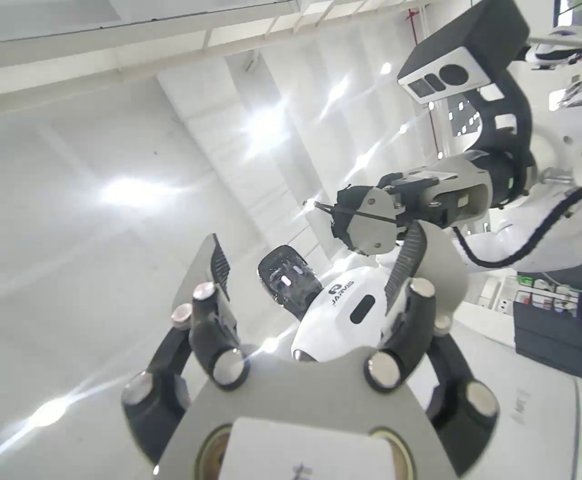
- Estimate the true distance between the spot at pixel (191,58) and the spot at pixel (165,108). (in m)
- 1.03 m
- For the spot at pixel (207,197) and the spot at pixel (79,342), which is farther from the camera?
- the spot at pixel (207,197)
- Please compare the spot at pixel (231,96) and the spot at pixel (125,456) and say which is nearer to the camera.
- the spot at pixel (125,456)
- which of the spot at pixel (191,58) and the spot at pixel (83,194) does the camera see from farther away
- the spot at pixel (191,58)
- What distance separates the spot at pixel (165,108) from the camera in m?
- 3.49 m
